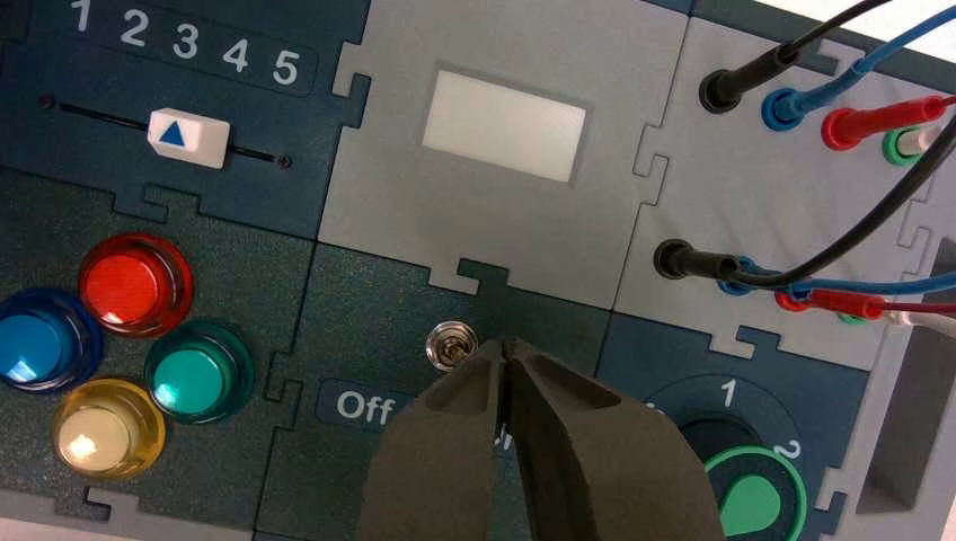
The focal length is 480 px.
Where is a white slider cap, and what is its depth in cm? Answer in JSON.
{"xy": [188, 139], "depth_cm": 13.3}
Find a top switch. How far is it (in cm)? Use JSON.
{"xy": [451, 347], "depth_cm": 15.8}
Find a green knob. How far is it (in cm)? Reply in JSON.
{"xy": [753, 497], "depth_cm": 14.9}
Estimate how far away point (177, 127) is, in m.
0.132
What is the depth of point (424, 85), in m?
0.151
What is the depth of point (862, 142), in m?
0.163
